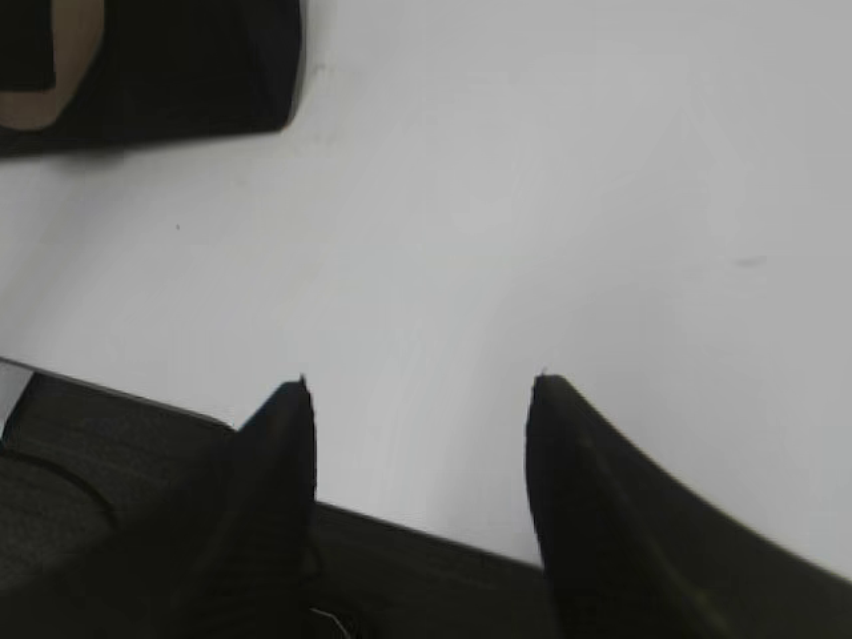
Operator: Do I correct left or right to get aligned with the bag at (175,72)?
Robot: left
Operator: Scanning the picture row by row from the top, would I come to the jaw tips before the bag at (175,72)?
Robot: no
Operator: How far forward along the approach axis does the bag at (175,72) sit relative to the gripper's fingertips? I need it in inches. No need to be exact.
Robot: 11
